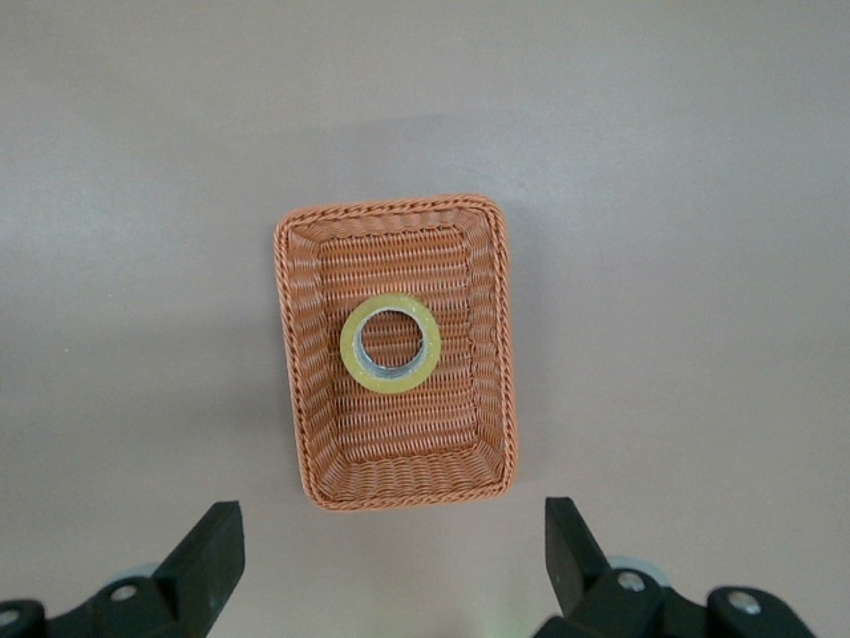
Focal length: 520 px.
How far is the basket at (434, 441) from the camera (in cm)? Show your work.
True size ≈ 34.0 cm
Edge pixels: (386, 200), (412, 504)
Size in pixels = sqrt((412 - 386)^2 + (504 - 200)^2) = 305 px
Depth = focal length * true size / size in pixels = 520 * 34.0 / 305 = 58.0 cm
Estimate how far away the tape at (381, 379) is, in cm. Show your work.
True size ≈ 11.0 cm
Edge pixels: (340, 343), (440, 343)
Size in pixels = 440 - 340 = 100 px
Depth = focal length * true size / size in pixels = 520 * 11.0 / 100 = 57.2 cm
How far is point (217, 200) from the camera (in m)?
0.59
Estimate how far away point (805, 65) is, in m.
0.57
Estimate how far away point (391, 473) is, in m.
0.62
